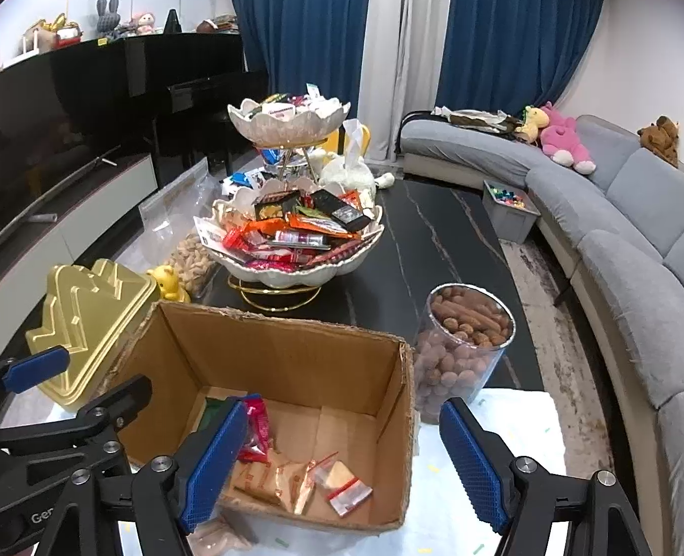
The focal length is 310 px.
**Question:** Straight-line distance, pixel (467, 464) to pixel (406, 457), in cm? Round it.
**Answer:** 10 centimetres

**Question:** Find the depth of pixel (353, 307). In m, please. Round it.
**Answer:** 0.48 metres

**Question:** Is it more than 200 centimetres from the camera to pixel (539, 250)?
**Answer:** no

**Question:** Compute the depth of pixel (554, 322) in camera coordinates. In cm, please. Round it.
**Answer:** 104 centimetres

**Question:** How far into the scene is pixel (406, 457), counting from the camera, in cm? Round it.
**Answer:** 16 centimetres

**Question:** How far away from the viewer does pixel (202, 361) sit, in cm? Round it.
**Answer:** 31 centimetres

